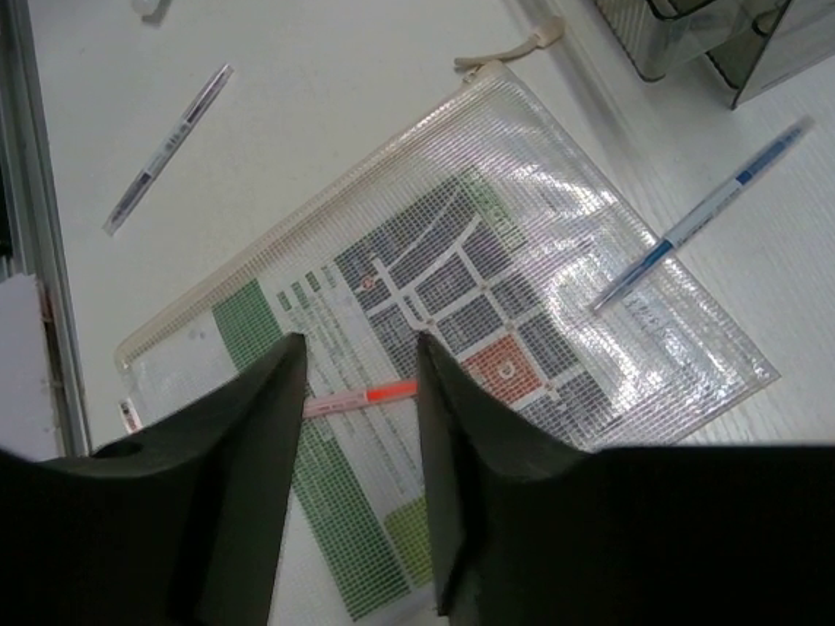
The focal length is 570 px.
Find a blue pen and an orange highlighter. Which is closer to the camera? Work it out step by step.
Blue pen: at (717, 202), depth ≈ 29.8 cm
Orange highlighter: at (335, 403), depth ≈ 33.3 cm
Comparison: 29.8 < 33.3
Closer: blue pen
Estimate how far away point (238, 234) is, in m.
0.39
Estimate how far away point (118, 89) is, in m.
0.46
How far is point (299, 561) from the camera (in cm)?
32.8
